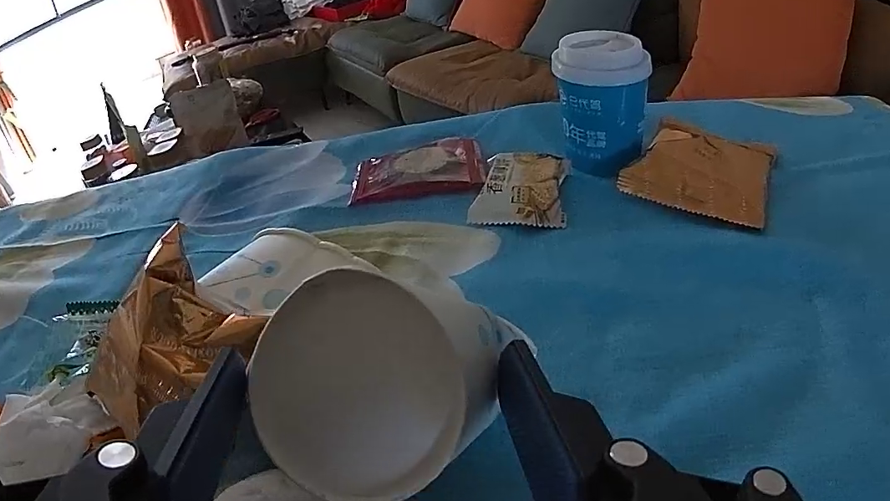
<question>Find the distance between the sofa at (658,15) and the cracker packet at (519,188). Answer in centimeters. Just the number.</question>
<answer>121.0</answer>
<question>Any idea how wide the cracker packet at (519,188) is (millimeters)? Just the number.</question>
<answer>42</answer>
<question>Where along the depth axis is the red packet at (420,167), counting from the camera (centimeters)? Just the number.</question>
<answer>30.9</answer>
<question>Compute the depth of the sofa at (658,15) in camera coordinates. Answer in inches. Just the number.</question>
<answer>43.6</answer>
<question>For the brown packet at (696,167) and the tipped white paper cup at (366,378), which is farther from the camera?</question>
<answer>brown packet</answer>
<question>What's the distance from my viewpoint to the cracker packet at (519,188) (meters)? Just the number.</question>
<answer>0.260</answer>
